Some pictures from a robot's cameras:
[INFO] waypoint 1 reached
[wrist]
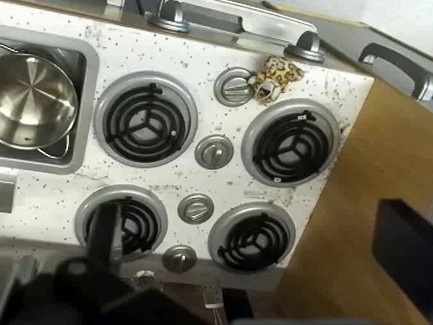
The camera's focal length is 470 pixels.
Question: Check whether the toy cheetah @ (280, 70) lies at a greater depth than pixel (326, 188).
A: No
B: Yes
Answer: A

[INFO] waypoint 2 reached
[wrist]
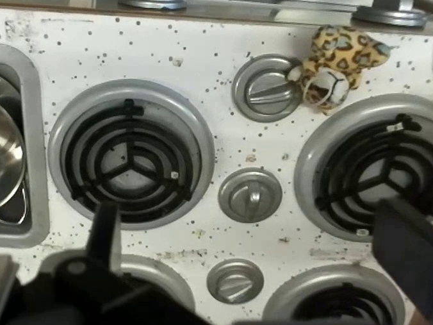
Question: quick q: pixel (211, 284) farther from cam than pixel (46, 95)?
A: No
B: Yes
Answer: B

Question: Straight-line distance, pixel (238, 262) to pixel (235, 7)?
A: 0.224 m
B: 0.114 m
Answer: A

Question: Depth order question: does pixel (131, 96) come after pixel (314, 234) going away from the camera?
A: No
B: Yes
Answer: A

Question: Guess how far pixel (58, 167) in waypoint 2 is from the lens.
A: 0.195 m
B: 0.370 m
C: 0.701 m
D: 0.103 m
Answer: B

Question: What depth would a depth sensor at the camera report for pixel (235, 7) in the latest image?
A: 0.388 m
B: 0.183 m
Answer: A

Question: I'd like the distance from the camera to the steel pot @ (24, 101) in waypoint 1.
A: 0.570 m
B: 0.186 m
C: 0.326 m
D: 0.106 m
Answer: A

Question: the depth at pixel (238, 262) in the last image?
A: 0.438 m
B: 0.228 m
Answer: A

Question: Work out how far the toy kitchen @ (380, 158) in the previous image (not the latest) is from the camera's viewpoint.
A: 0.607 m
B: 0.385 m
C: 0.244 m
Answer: A

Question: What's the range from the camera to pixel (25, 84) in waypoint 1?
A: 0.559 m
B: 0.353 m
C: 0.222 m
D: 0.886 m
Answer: A

